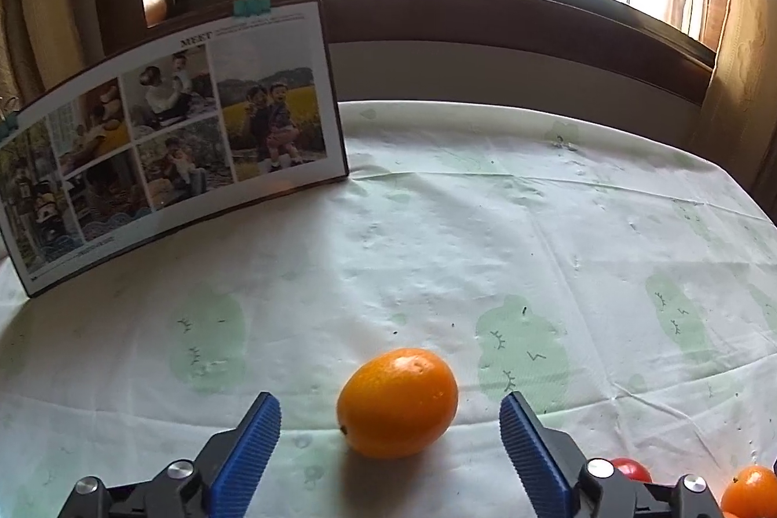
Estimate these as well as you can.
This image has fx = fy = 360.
* **width of the lone orange near <397, 402> in scene:** 44 mm
* **the photo board near <160, 141> distance from lens:** 188 mm
* **farther from viewpoint the lone orange near <397, 402> vs the tablecloth near <507, 251>:** The tablecloth
